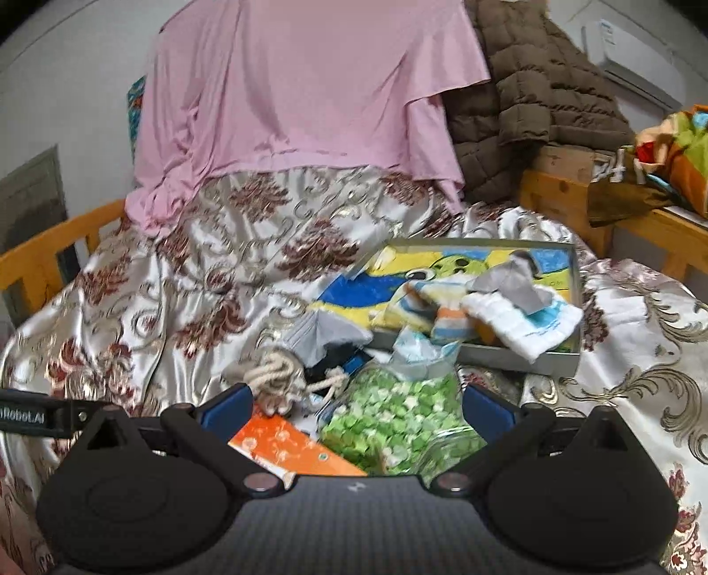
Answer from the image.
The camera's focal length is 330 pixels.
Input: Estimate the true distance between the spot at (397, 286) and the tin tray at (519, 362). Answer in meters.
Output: Approx. 0.266 m
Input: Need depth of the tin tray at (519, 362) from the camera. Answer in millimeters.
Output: Approx. 317 mm
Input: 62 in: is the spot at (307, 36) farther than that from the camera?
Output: No
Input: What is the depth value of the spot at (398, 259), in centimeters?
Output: Approx. 60.9 cm
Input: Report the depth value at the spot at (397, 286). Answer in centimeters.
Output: Approx. 54.1 cm
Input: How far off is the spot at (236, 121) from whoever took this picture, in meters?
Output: Approx. 0.966 m
